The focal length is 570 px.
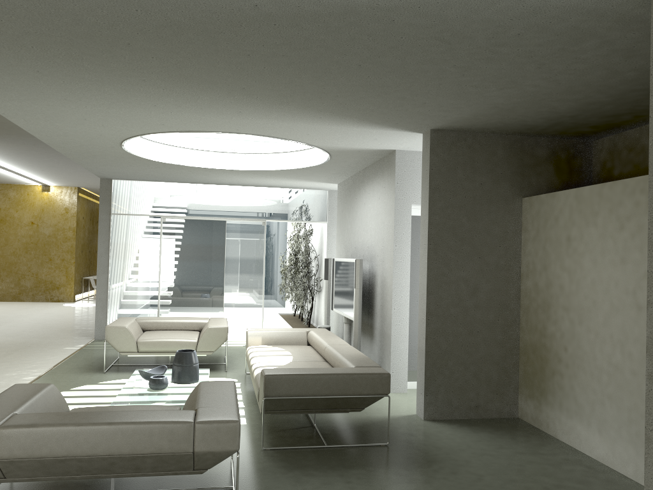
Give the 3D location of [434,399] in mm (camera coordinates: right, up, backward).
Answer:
(1003, -1435, -5247)

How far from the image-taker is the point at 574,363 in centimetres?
458

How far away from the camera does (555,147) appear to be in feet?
18.1

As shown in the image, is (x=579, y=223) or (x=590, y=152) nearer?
(x=579, y=223)

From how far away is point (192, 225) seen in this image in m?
9.72

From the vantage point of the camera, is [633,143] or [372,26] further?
[633,143]

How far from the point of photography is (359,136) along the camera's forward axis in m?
5.70

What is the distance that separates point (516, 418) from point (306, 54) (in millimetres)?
3917

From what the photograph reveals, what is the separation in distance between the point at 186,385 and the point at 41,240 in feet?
41.0

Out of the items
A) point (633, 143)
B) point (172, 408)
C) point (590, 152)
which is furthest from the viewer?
point (590, 152)

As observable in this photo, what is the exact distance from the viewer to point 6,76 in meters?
4.01

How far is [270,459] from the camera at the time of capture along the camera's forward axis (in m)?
4.12

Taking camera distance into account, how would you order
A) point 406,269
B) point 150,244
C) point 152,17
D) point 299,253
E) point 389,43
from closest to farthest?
point 152,17 → point 389,43 → point 406,269 → point 150,244 → point 299,253

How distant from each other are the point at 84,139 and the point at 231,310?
440cm

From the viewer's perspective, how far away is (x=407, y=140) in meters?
5.82

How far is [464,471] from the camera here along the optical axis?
3.98 metres

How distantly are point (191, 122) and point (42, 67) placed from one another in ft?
5.34

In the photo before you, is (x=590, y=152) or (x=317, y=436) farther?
(x=590, y=152)

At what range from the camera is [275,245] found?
53.0 feet

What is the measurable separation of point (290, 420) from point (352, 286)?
2.41 metres

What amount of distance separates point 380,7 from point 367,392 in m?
2.88

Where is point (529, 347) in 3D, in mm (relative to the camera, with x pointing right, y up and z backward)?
(1882, -948, -5240)

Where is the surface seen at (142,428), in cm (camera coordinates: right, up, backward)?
(-97, -97, -300)
